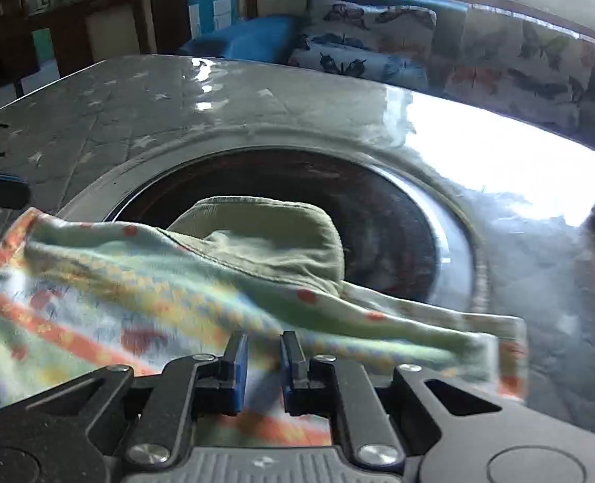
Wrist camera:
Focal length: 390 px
From the viewpoint, the surface at 91,3 is farther than the surface at 462,312 by approximately 185.1 centimetres.
Of the surface at 195,287 and the surface at 292,181, nearest the camera position is the surface at 195,287.
The z-distance from the camera to the surface at 110,388 is 7.3 centimetres.
Between the surface at 110,388 and the surface at 292,181, the distance is 24.8 centimetres.
The nearer to the camera, of the surface at 167,478 and the surface at 453,406, is the surface at 167,478.
Straight-line distance, the surface at 91,3 to the surface at 453,406: 296.1 centimetres.
